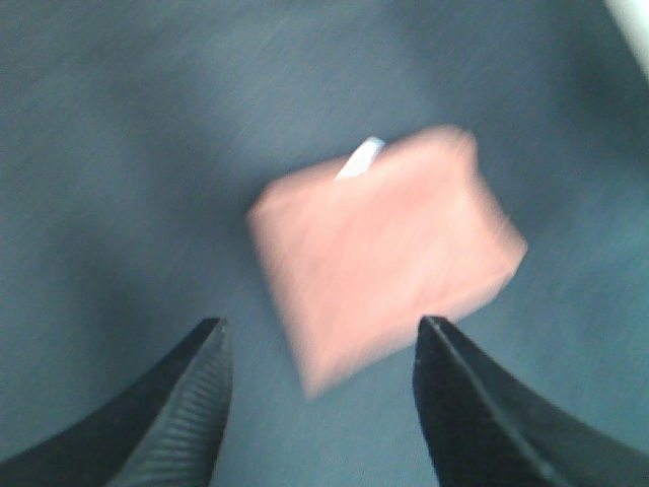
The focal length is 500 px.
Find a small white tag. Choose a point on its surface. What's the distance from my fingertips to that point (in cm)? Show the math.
Where the fingertips would meet: at (322, 352), depth ≈ 12.1 cm
Small white tag: at (363, 156), depth ≈ 38.7 cm
Forward = object depth - fingertip depth = 38.7 - 12.1 = 26.6 cm
Right of the fingertips ≈ 3.2 cm
Down from the fingertips ≈ -8.2 cm
Total distance = √(forward² + right² + down²) = √(26.6² + 3.2² + (-8.2)²) = 28.0 cm
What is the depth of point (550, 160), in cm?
43.5
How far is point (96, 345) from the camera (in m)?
0.32
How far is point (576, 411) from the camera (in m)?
0.41
